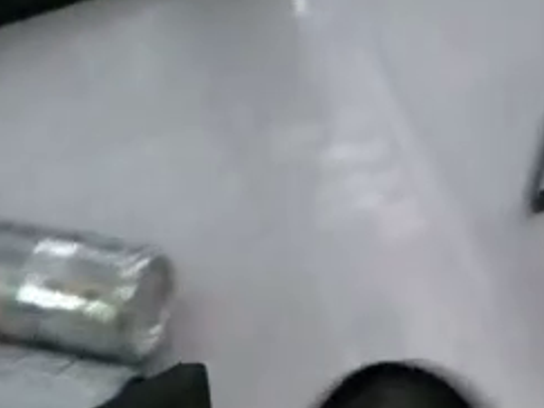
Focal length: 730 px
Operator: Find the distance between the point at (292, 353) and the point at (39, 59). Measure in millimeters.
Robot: 254 millimeters
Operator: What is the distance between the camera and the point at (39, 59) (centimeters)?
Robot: 49.1 centimeters
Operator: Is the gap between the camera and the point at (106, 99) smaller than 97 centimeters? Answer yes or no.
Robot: Yes
